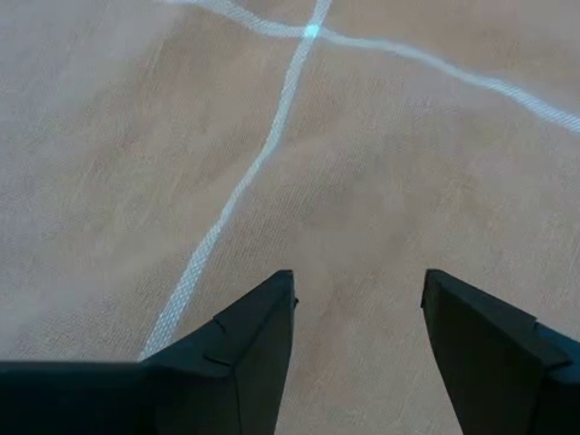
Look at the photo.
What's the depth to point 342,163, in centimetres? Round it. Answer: About 17 centimetres from the camera.
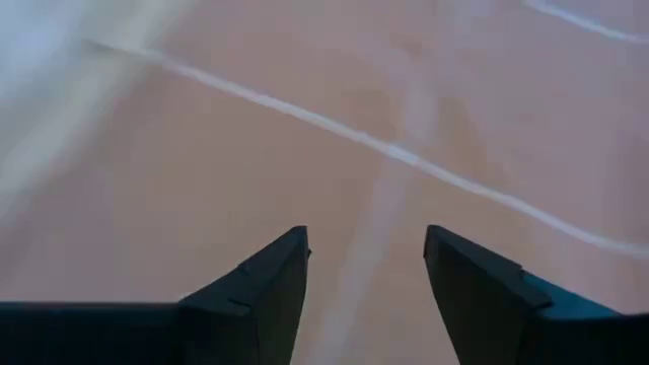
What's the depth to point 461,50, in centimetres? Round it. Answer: About 24 centimetres from the camera.
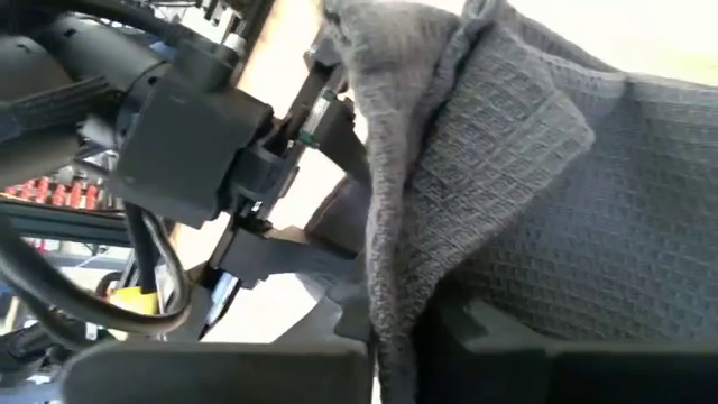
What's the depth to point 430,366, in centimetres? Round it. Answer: About 7 centimetres from the camera.
